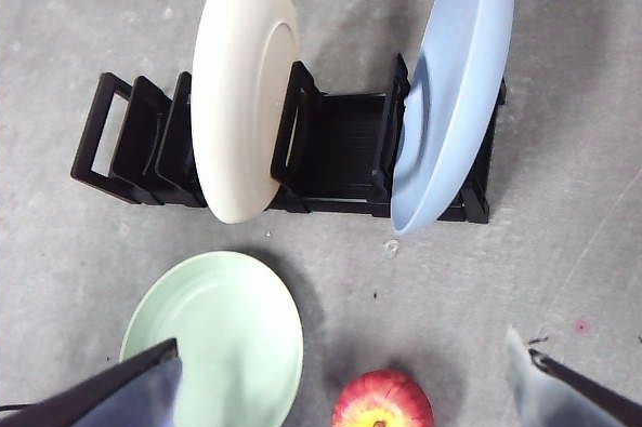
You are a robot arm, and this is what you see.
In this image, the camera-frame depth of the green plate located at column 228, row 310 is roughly 469 mm.
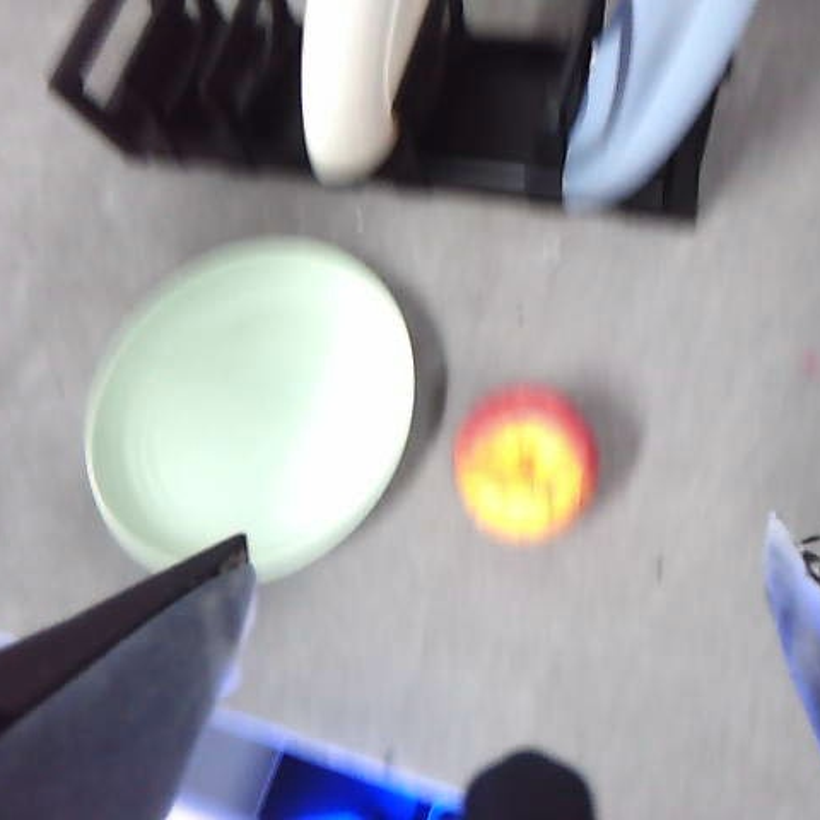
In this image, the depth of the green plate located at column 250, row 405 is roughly 461 mm.
